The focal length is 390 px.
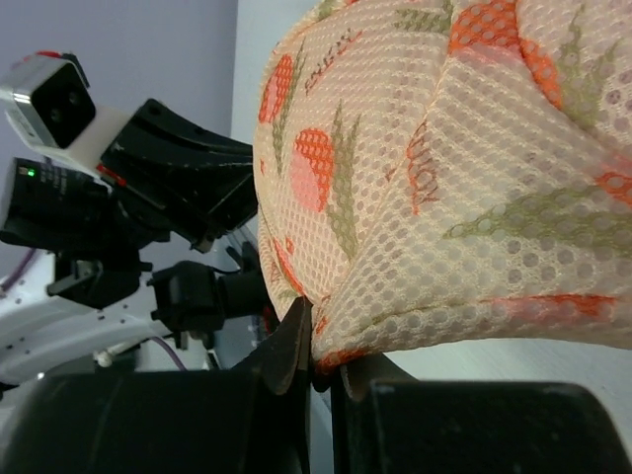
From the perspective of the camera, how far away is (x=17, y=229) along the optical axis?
0.922ft

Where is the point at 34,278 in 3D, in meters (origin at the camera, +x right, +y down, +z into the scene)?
(-0.279, 0.034, 0.370)

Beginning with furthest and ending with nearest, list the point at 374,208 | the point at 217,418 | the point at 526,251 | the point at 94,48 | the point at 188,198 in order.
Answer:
1. the point at 94,48
2. the point at 188,198
3. the point at 374,208
4. the point at 526,251
5. the point at 217,418

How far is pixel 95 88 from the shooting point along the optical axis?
0.60 metres

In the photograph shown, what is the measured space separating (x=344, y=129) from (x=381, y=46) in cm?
2.5

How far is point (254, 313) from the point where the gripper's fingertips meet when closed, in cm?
41.2

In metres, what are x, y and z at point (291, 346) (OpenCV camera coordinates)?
(-0.007, 0.024, 0.090)

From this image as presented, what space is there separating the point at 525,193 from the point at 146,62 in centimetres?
68.4

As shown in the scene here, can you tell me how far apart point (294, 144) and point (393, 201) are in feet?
0.17

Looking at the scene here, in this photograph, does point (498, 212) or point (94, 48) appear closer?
point (498, 212)

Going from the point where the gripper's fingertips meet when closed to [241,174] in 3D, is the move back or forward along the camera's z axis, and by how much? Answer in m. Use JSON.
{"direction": "forward", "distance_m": 0.118}

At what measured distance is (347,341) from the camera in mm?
83

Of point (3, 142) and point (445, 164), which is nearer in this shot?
point (445, 164)

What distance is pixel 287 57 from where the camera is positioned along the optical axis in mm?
147

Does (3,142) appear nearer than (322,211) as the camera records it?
No

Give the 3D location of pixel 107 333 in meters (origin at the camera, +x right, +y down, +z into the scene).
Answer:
(-0.259, 0.107, 0.459)

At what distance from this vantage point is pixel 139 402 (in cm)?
3.2

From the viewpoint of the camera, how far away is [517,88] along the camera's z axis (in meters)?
0.08

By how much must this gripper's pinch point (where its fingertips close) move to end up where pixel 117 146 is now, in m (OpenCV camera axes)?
(-0.130, -0.079, 0.095)

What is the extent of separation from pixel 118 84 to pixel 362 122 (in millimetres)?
642

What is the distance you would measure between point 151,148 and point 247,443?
25.5 centimetres

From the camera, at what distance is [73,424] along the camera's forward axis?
3.1 cm

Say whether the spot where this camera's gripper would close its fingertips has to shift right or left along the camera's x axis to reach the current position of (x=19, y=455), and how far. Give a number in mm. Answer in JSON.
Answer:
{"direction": "left", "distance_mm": 22}

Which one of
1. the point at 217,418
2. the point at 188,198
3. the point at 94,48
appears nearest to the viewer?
the point at 217,418

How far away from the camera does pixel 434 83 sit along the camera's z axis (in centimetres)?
9.5

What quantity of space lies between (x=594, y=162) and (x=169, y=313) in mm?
474

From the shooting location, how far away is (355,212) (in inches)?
4.05
